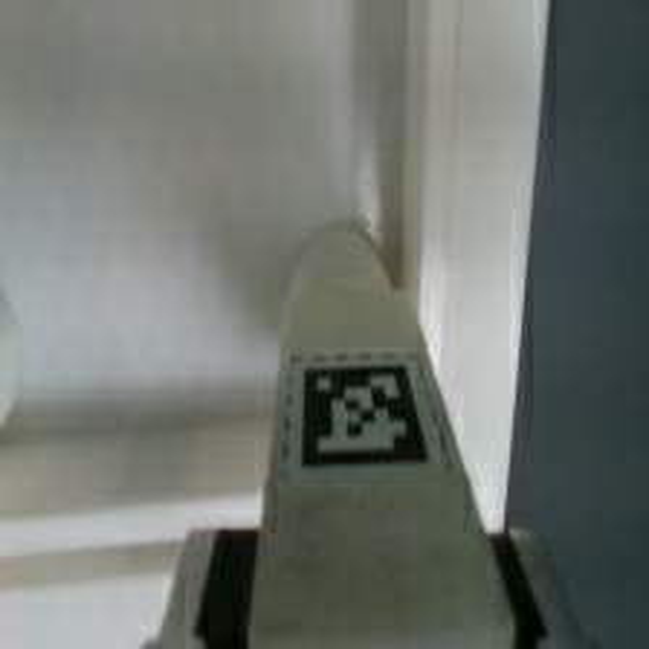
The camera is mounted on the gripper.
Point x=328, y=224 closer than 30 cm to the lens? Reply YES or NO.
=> YES
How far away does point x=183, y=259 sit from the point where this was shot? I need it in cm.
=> Maybe 13.8 cm.
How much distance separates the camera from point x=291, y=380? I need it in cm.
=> The camera is 8.3 cm from point x=291, y=380.
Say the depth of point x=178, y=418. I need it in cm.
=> Point x=178, y=418 sits about 14.8 cm away.
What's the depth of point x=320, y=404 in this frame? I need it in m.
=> Somewhere near 0.079 m.
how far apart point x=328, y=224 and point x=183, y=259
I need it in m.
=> Around 0.044 m.
